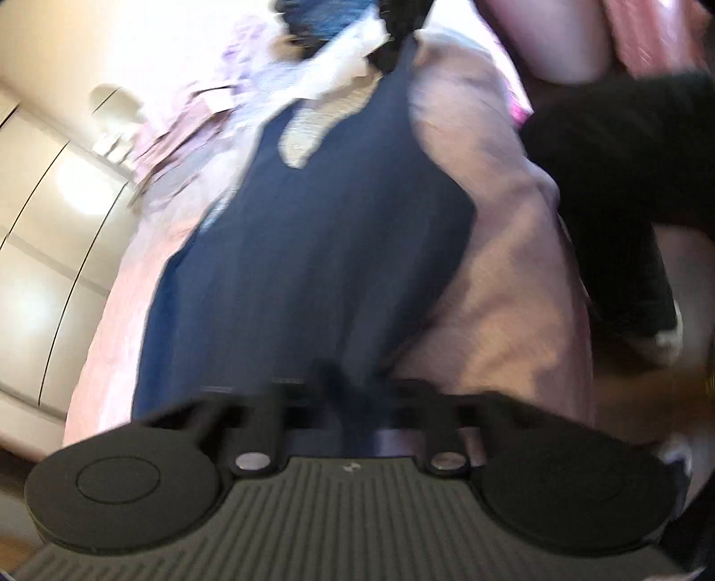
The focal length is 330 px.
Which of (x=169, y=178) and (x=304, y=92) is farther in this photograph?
(x=169, y=178)

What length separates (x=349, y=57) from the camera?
403 millimetres

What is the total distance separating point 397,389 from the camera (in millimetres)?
101

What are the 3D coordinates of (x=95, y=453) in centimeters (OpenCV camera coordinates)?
(-5.7, 3.7, 4.9)

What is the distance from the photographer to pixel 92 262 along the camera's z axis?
5.664 feet

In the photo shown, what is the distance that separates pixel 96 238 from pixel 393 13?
238.4cm

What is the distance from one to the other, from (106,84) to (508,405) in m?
2.32

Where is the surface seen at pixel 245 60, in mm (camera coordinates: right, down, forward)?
(-332, -685, 798)

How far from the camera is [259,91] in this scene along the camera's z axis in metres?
0.70

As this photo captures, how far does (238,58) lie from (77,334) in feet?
6.29

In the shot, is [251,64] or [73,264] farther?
[73,264]

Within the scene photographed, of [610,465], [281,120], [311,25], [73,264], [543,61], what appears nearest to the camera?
[610,465]

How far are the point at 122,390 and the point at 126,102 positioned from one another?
77.23 inches

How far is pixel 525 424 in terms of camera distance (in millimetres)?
73

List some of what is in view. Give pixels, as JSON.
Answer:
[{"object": "navy sleeveless garment", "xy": [312, 250]}, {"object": "pink bed cover", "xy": [491, 286]}]

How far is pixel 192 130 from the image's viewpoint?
90.6 cm

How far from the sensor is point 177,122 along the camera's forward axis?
93.8 cm

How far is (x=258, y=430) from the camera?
72 millimetres
